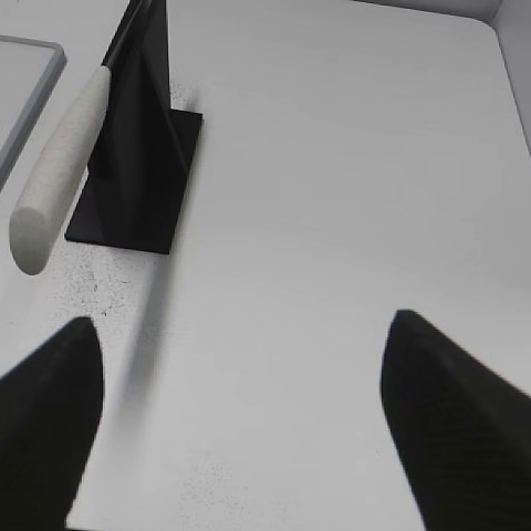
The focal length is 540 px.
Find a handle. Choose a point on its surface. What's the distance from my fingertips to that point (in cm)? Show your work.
Where the fingertips would meet: at (246, 358), depth ≈ 12.1 cm
Handle: at (61, 166), depth ≈ 25.6 cm
Ahead = object depth - fingertip depth = 25.6 - 12.1 = 13.5 cm
Right of the fingertips ≈ -8.8 cm
Down from the fingertips ≈ -6.2 cm
Distance = sqrt(ahead^2 + right^2 + down^2) = sqrt(13.5^2 + (-8.8)^2 + (-6.2)^2) = 17.3 cm
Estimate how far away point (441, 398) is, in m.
0.092
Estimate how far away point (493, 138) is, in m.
0.516
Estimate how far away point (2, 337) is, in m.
0.357
